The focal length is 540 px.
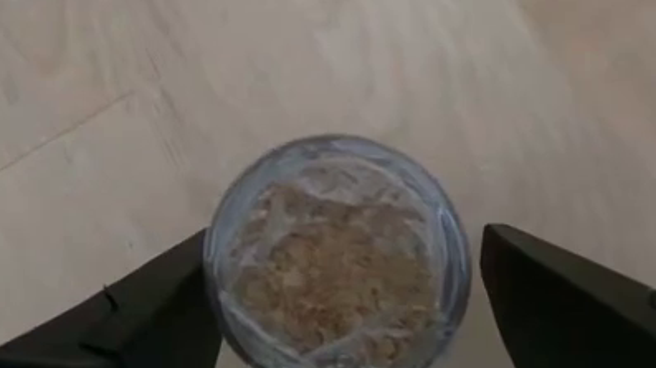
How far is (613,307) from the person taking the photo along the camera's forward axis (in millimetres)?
71

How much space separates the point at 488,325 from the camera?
0.414ft

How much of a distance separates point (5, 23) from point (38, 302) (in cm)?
7.7

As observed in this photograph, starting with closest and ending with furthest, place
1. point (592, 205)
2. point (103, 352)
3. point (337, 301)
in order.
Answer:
point (103, 352), point (337, 301), point (592, 205)

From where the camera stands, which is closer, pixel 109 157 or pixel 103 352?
pixel 103 352

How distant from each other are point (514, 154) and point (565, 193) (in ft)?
0.048

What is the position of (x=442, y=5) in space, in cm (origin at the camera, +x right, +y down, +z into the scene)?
(2.8, -4.4, 13.2)

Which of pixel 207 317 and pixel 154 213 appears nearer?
pixel 207 317

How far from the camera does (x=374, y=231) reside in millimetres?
83

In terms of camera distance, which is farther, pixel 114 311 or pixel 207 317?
pixel 207 317

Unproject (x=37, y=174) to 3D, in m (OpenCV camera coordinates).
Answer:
(-0.077, -0.003, 0.138)

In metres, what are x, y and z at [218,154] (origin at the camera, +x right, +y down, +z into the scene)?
(-0.028, -0.008, 0.134)

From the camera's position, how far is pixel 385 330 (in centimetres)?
8.2

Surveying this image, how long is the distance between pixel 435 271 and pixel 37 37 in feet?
0.407

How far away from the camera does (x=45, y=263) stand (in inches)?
5.35

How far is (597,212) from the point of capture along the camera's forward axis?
0.126m

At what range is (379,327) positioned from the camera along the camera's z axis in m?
0.082

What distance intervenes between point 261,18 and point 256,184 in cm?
6.7

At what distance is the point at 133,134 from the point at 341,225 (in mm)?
78

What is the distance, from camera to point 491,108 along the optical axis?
0.424 feet

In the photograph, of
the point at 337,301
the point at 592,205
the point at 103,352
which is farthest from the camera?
the point at 592,205

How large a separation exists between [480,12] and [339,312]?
0.284 feet

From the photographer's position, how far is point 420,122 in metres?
0.130
